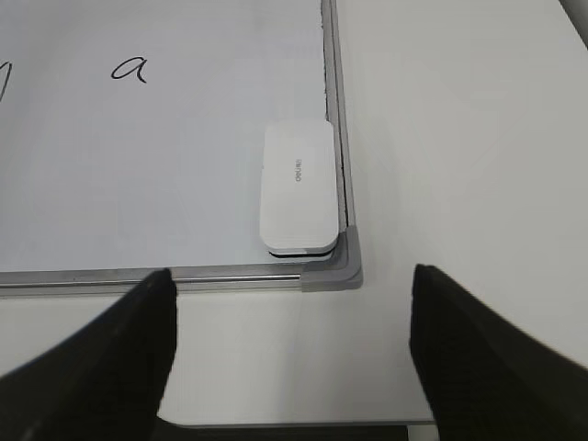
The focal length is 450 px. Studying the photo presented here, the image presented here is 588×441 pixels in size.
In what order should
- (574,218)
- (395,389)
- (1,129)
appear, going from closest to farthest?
(395,389)
(574,218)
(1,129)

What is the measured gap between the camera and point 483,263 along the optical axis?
1.147 ft

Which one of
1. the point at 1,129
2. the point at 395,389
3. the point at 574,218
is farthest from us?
the point at 1,129

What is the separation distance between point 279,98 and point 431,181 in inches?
6.73

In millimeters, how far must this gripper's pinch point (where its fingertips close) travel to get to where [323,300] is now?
229

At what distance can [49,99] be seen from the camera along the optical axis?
0.486 metres

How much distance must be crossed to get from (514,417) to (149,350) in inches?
2.86

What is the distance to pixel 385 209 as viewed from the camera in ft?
1.256

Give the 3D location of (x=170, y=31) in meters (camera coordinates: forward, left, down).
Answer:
(0.535, 0.148, -0.203)

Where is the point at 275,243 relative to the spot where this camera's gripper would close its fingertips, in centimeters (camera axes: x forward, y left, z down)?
(21.8, 1.5, 0.4)

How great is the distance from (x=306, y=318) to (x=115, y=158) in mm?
242

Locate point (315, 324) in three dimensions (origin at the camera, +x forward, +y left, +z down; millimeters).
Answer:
(334, -14, 90)

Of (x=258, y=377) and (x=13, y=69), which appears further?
(x=13, y=69)

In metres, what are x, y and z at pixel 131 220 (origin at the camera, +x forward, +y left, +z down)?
(0.393, 0.143, 0.014)

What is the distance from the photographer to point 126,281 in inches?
14.01

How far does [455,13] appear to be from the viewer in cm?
51.5

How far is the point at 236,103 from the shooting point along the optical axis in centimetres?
46.1

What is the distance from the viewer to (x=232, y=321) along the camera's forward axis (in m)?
0.341

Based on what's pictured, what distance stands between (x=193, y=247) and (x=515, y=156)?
0.955ft

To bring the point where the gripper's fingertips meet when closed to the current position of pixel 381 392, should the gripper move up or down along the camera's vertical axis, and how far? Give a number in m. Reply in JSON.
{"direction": "down", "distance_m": 0.102}

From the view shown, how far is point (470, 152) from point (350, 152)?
0.107 meters

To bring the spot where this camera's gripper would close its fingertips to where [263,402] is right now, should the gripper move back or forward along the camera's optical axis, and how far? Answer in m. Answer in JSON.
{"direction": "forward", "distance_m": 0.187}

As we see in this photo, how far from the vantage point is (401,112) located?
44.1 cm

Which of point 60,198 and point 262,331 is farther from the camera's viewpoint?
point 60,198

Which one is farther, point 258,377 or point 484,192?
point 484,192

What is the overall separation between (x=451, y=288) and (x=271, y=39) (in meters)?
0.461

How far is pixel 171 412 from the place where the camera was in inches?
12.20
